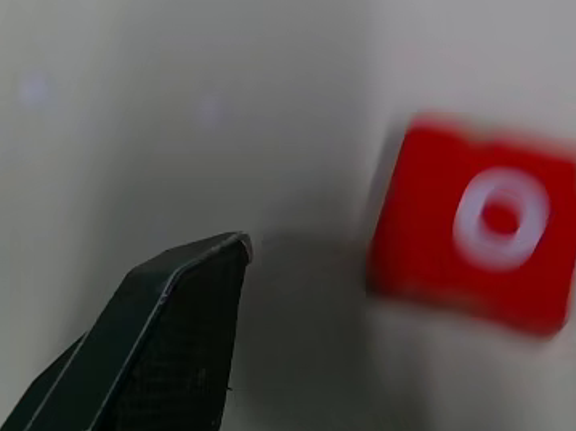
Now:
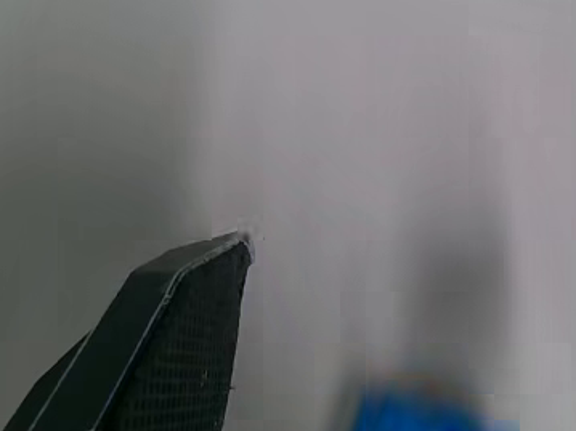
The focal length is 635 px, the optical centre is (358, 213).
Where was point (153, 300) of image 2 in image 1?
on the gripper
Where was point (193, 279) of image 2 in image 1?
on the gripper
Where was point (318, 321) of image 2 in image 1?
out of view
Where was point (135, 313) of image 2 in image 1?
on the gripper
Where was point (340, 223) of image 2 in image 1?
out of view
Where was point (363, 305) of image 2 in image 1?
out of view
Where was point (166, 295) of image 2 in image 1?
on the gripper
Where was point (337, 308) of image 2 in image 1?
out of view
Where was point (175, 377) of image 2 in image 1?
on the gripper
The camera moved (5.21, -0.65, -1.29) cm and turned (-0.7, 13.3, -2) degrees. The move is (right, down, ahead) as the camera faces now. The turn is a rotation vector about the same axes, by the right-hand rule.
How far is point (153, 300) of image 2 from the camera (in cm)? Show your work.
In image 1: it moves with the camera, so can't triangulate
Estimated depth: about 7.0 cm
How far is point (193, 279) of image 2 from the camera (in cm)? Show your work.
In image 1: it moves with the camera, so can't triangulate
Estimated depth: about 7.6 cm
